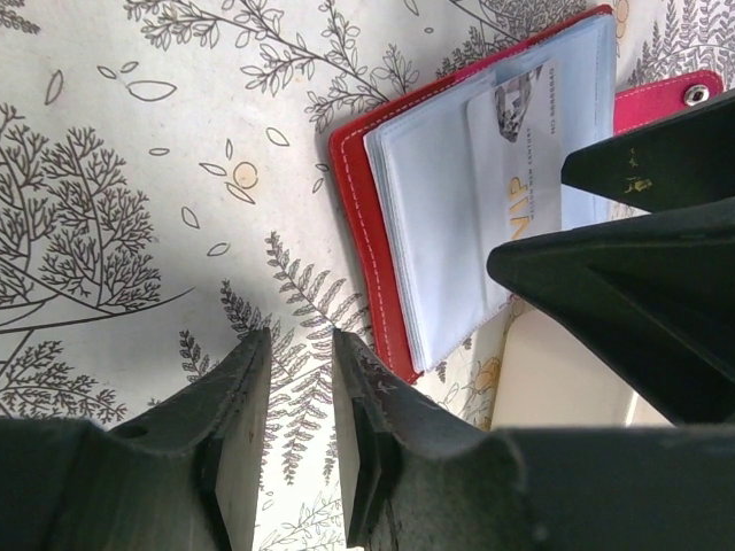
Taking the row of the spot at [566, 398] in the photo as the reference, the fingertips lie above it.
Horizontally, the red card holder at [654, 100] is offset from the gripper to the right.
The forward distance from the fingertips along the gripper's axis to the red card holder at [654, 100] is 14.0 cm.
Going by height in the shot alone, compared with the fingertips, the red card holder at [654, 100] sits higher.
